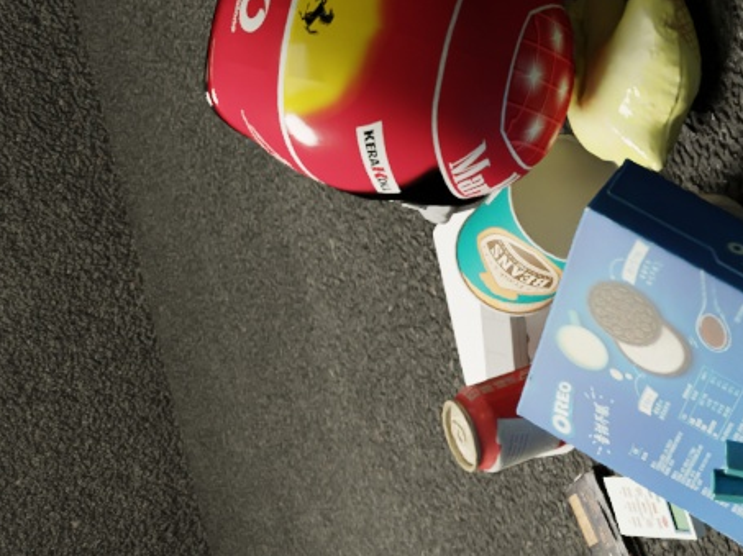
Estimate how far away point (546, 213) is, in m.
1.115
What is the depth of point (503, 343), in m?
1.338
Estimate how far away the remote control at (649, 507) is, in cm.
119.8
